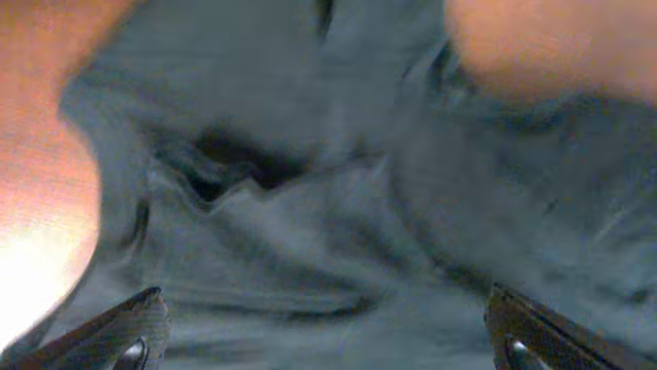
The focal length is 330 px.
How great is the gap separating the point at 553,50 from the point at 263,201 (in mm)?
264

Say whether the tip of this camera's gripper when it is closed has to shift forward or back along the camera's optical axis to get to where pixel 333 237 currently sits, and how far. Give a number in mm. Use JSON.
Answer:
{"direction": "forward", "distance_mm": 159}

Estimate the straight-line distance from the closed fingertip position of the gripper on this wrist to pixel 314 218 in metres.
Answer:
0.156

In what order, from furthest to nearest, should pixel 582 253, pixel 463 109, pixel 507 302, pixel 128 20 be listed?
pixel 582 253, pixel 463 109, pixel 128 20, pixel 507 302

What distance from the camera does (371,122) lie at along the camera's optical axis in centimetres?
25.0

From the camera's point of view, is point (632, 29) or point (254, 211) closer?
point (254, 211)

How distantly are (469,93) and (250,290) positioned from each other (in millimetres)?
226

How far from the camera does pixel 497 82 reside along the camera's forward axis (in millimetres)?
265

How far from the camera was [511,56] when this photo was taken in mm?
265

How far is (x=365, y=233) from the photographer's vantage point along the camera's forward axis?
258 millimetres

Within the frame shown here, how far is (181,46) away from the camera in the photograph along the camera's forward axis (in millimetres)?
221

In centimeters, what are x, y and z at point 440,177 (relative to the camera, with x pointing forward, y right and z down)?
(26.4, 8.8, -0.7)

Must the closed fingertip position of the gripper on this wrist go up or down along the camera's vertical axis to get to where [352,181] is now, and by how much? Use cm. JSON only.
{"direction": "up", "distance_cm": 3.7}

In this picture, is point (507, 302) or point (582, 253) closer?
point (507, 302)

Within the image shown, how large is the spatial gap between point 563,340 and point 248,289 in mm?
216

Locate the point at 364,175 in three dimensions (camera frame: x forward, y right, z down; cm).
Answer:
(25.4, 2.7, -0.8)

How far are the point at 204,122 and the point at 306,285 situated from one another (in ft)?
0.458

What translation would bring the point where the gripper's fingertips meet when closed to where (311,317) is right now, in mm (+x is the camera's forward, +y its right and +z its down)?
(155, -13, 65)

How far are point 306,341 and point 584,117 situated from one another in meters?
0.295

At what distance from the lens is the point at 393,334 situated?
265 millimetres

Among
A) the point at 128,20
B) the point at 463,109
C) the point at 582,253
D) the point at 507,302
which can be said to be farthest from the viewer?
the point at 582,253

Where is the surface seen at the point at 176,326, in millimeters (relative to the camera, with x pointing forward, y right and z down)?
(226, -105, 96)

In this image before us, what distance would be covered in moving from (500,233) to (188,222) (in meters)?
0.244

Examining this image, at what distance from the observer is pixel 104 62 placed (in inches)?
8.40

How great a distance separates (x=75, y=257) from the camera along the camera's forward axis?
8.81 inches

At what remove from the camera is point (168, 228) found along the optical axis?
23.1 cm

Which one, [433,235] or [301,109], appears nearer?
[301,109]
